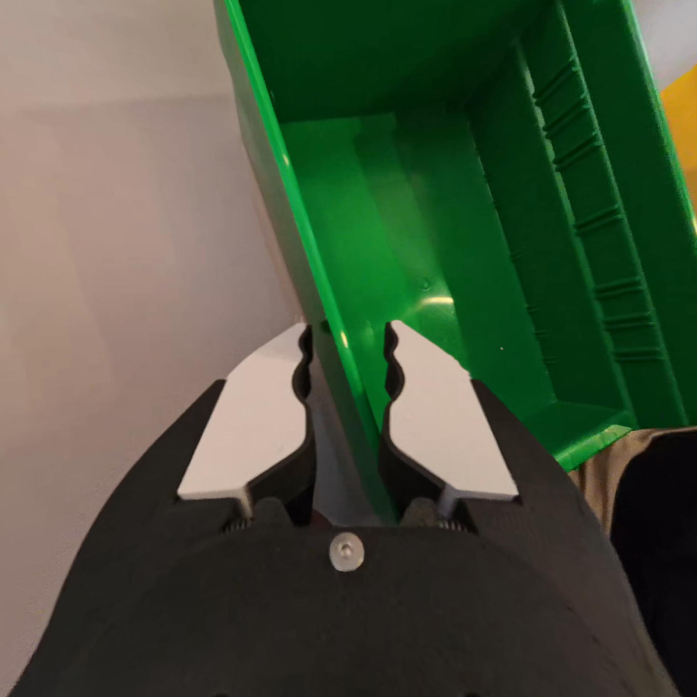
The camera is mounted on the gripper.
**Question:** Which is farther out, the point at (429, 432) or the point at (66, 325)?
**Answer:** The point at (66, 325).

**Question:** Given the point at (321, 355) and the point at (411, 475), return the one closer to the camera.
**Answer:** The point at (411, 475).

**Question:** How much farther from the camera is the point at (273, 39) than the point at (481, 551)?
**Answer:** 95 mm.

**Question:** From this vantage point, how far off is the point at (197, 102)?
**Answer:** 184 mm.

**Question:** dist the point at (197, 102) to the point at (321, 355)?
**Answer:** 178 mm.

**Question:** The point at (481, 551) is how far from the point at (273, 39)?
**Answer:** 217 mm.

